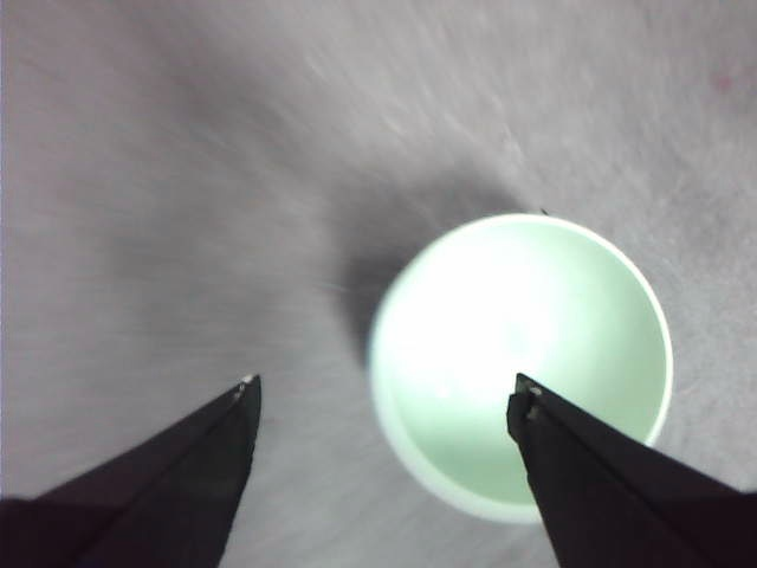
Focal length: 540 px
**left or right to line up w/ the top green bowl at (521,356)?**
Right.

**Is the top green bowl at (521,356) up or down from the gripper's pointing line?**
Down.

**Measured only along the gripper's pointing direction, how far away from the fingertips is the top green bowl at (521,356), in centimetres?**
18.1 cm.

